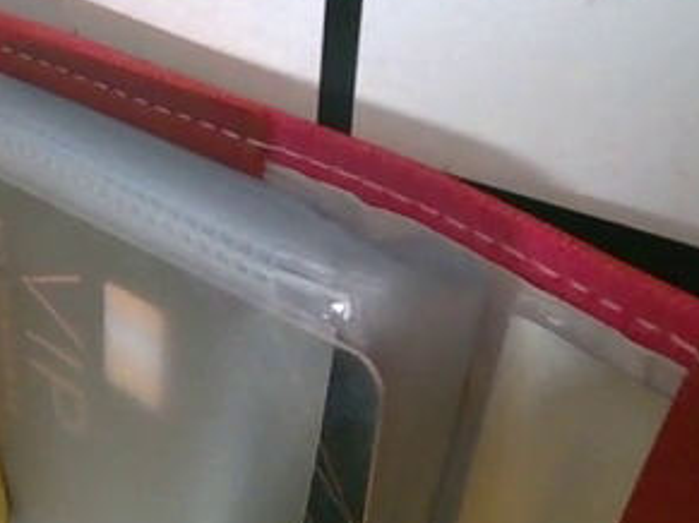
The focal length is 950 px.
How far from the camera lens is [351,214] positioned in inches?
3.17

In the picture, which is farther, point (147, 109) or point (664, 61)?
point (147, 109)

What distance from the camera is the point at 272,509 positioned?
0.08m

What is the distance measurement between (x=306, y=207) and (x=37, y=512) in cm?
5.8

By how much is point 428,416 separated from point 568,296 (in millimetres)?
15

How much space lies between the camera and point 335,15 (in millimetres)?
82

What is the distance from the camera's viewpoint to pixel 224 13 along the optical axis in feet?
0.29

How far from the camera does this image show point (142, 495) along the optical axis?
0.10 meters

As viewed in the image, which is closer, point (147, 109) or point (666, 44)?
point (666, 44)

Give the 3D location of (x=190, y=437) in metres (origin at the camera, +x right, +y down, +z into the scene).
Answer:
(-0.015, 0.017, 0.087)

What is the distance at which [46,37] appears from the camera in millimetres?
101

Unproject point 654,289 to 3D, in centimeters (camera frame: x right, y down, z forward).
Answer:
(2.1, 0.2, 6.7)

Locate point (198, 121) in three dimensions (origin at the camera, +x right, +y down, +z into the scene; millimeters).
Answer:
(-14, -13, 89)

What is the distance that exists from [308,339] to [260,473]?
1.6 cm

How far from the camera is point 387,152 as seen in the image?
8.1 cm

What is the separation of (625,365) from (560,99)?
0.065 ft

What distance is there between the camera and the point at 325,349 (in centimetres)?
7.3

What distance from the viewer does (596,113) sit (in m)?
0.07

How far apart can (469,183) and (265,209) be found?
0.67 inches
